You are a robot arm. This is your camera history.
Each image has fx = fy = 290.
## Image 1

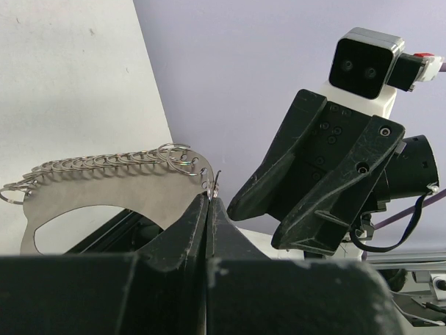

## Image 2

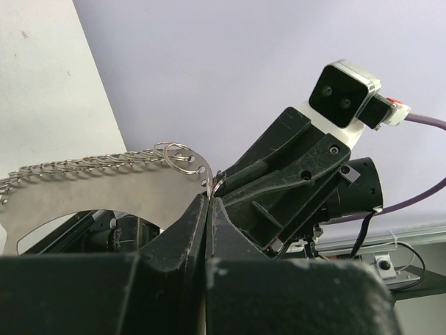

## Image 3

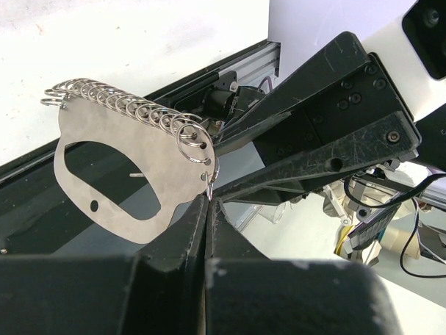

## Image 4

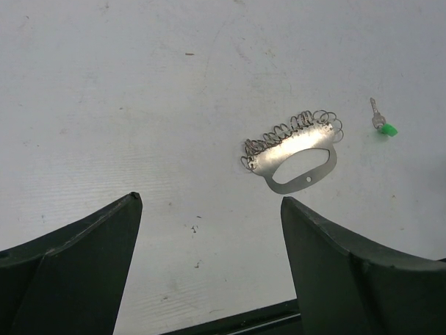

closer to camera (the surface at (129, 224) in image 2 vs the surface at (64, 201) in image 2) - the surface at (64, 201) in image 2
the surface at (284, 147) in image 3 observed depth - 0.212 m
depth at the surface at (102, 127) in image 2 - 0.645 m
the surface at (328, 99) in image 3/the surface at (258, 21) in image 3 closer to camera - the surface at (328, 99) in image 3
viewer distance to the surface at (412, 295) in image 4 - 0.049 m
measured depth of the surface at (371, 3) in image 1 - 0.579 m
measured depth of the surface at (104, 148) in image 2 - 0.637 m
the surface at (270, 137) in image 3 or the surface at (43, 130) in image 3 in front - the surface at (270, 137) in image 3
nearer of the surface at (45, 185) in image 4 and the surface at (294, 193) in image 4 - the surface at (45, 185) in image 4
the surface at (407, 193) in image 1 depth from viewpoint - 0.262 m
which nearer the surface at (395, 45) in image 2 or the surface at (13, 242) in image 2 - the surface at (13, 242) in image 2
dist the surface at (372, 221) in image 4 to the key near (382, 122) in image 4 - 0.164 m
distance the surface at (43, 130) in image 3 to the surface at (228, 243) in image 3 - 0.359 m
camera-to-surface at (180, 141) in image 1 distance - 0.779 m
